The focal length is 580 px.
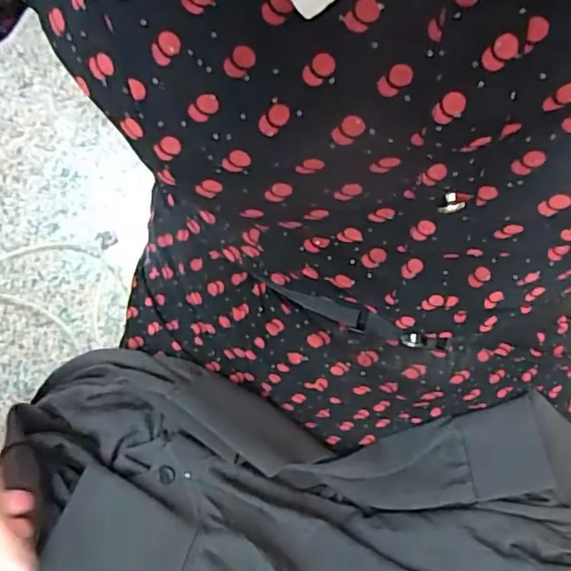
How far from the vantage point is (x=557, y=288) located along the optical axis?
0.953 feet

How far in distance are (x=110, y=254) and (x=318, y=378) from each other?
0.947 m

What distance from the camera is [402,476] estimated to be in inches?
14.72

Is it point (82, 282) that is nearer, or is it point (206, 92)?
point (206, 92)

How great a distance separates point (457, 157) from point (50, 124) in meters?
1.316

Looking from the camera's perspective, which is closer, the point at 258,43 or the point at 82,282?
the point at 258,43

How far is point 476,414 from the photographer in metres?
0.361

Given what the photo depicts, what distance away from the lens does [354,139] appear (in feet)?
0.651

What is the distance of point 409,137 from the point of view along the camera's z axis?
0.632 ft

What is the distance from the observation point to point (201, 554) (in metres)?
0.345

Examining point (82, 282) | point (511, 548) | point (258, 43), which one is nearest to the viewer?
point (258, 43)

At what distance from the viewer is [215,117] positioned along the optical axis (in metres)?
0.214

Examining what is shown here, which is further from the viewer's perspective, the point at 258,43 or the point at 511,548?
the point at 511,548

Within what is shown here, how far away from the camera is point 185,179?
0.236 meters

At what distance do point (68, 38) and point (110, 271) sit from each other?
39.57 inches

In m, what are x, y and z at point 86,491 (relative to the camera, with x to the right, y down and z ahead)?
(-0.116, 0.128, 0.364)

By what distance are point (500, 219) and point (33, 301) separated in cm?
111.2

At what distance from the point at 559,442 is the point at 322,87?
0.944 feet

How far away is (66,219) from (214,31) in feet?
3.761

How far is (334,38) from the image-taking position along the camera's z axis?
0.621 ft

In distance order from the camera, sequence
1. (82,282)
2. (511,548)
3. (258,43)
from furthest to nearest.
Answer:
(82,282), (511,548), (258,43)

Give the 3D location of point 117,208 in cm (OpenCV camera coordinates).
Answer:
(-32.0, -14.2, 125.5)

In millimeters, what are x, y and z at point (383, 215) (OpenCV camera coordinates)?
(43, -27, 239)
